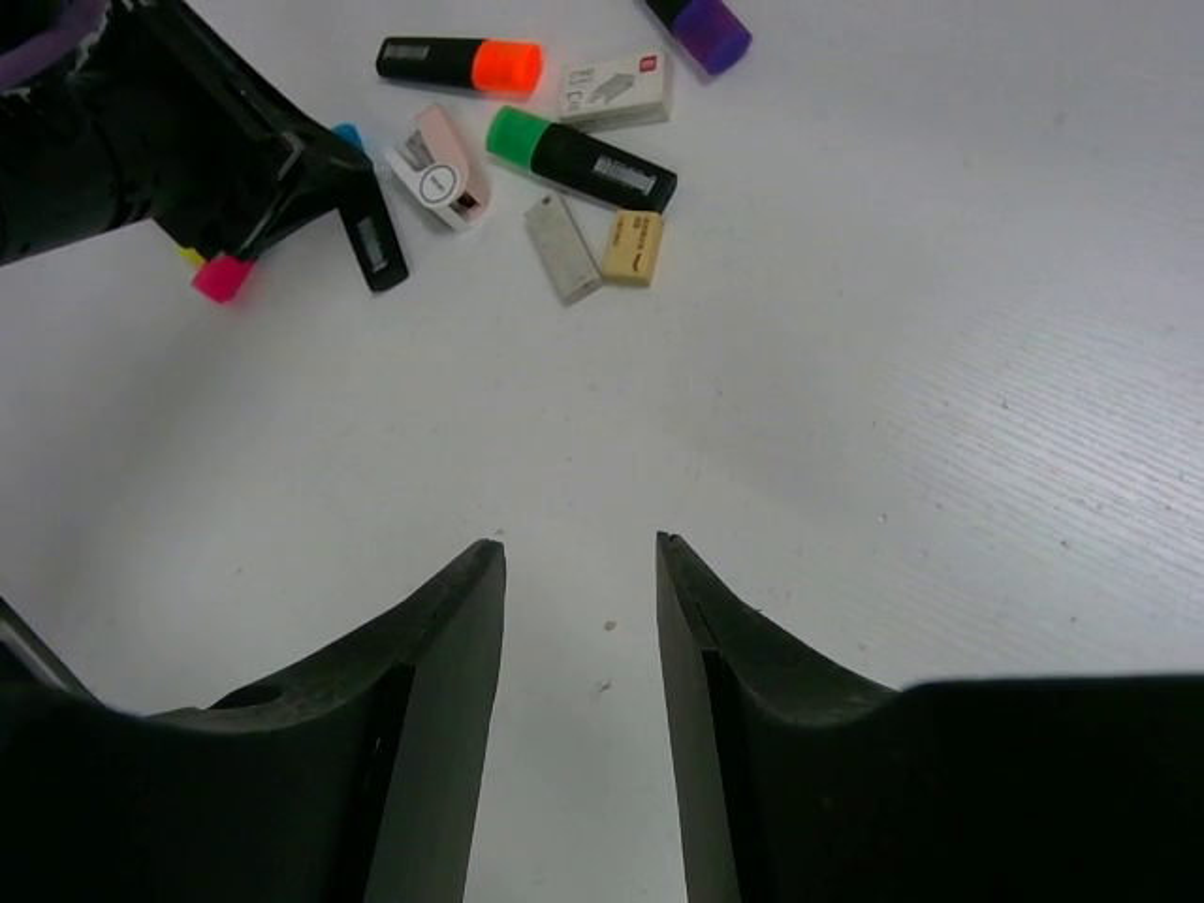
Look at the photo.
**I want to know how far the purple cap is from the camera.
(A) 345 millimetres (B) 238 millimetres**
A

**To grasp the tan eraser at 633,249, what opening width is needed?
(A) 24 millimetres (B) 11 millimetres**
A

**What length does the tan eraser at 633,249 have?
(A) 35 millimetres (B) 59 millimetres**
A

